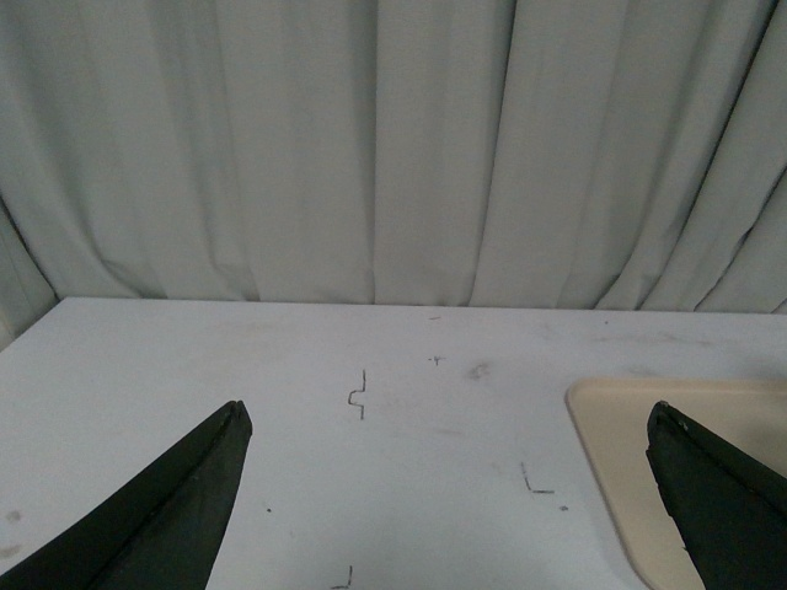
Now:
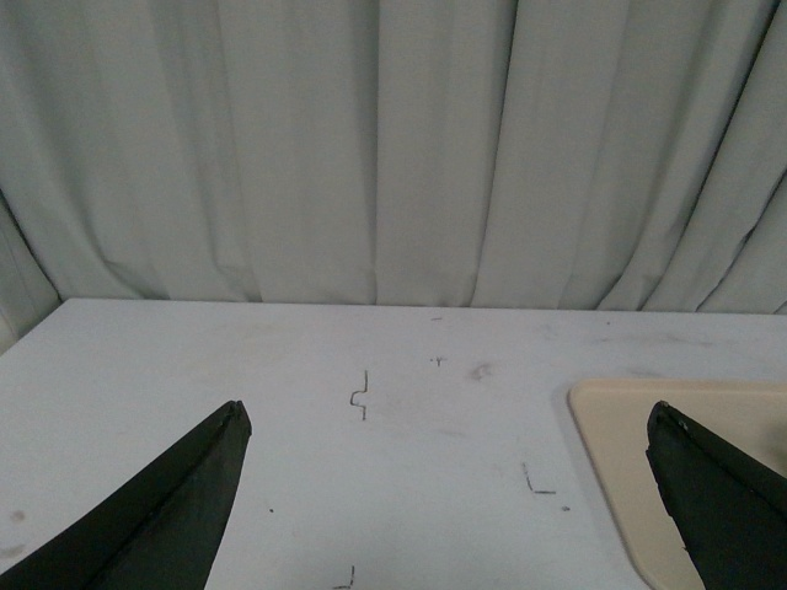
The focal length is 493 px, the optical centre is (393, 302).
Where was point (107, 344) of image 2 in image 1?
[105, 344]
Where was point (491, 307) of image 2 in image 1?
[489, 306]
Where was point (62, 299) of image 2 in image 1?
[58, 298]
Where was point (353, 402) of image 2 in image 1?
[351, 401]
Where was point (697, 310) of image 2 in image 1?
[696, 309]
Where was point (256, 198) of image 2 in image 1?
[254, 197]
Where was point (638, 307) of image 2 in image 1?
[637, 307]
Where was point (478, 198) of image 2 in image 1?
[477, 197]
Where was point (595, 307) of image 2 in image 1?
[594, 307]
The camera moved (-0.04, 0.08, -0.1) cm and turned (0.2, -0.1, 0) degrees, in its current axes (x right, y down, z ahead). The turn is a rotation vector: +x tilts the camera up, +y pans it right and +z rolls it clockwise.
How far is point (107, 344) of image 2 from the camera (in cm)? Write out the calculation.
Same point in image 1: (105, 344)
Lens distortion: small
Corrected for the turn = (105, 344) rotated by (-0.2, 0.1, 0) degrees = (106, 346)
Disparity in y = 346 - 344 = 2 px, too small to triangulate
Estimated depth: about 54.5 cm
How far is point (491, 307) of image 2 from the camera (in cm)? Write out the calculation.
Same point in image 1: (489, 306)
Lens distortion: small
Corrected for the turn = (489, 306) rotated by (-0.2, 0.1, 0) degrees = (490, 308)
Disparity in x = 490 - 491 = -1 px, too small to triangulate
Estimated depth: about 61.9 cm
